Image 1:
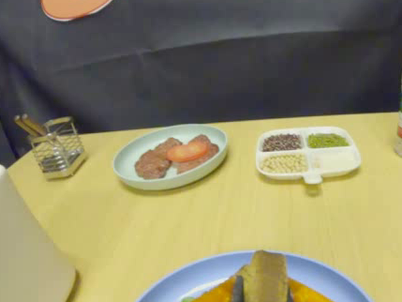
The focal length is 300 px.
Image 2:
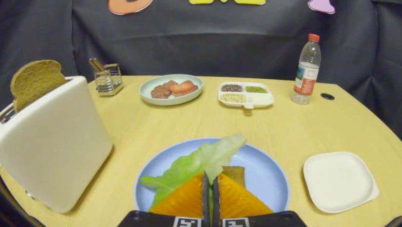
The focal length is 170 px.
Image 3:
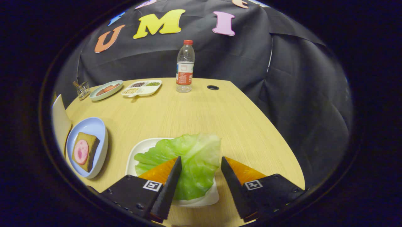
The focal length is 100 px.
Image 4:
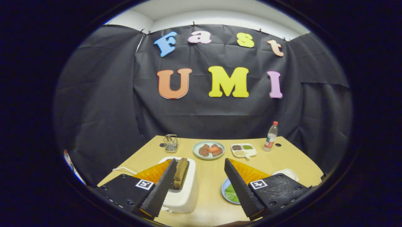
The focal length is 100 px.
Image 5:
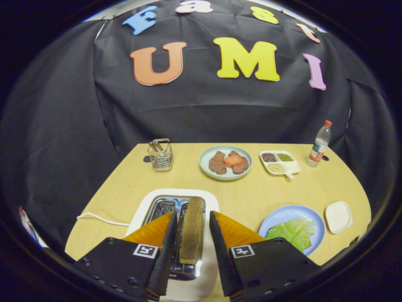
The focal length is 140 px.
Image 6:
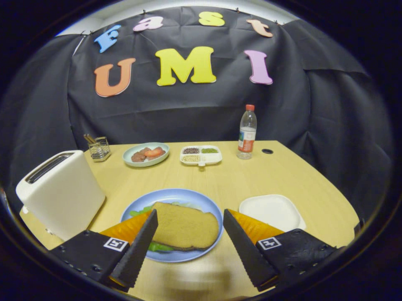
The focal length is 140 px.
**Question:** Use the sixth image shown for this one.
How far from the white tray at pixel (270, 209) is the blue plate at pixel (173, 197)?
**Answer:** about 24.3 cm

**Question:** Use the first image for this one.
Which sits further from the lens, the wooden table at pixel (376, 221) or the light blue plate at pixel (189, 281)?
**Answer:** the wooden table

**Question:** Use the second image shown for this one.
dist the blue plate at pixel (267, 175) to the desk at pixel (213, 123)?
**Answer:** about 19.8 cm

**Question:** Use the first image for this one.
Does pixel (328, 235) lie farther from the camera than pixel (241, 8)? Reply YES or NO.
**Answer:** NO

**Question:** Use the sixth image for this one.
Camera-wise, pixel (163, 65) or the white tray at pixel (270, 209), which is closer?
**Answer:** the white tray at pixel (270, 209)

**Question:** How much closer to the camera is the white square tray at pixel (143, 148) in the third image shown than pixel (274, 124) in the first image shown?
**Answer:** 48.0 cm

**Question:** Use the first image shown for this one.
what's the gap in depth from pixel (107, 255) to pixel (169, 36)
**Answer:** about 38.8 cm

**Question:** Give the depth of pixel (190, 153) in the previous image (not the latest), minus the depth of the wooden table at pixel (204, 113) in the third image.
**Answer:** 32.0 cm

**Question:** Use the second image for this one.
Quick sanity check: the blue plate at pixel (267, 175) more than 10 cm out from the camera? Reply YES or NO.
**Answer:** YES

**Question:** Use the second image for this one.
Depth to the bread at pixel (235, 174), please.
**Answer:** about 21.9 cm

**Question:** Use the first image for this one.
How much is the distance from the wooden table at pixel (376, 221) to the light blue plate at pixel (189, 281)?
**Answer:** about 23.0 cm

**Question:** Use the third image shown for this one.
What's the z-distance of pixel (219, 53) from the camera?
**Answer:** about 61.2 cm

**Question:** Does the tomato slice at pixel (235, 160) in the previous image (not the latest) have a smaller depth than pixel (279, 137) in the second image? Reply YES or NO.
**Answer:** NO

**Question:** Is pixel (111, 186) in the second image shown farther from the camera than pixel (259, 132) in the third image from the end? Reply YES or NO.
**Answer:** NO

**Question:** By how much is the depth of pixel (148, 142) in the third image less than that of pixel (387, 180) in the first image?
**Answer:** 19.7 cm

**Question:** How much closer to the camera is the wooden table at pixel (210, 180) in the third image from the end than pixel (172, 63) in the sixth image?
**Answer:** 28.2 cm

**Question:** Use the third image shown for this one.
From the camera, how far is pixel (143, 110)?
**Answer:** about 27.3 cm

